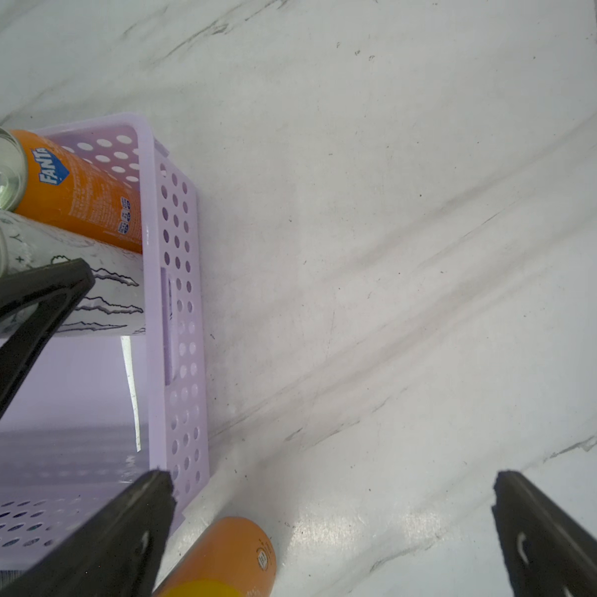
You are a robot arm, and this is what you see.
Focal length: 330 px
(1) Straight-line distance, gripper fingertips to the basket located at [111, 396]?
Solution: 0.270m
(2) Straight-line distance, gripper fingertips to the slim can located at [42, 183]?
Solution: 0.218m
(3) Straight-line distance, gripper fingertips to the orange can located at [228, 566]?
Solution: 0.166m
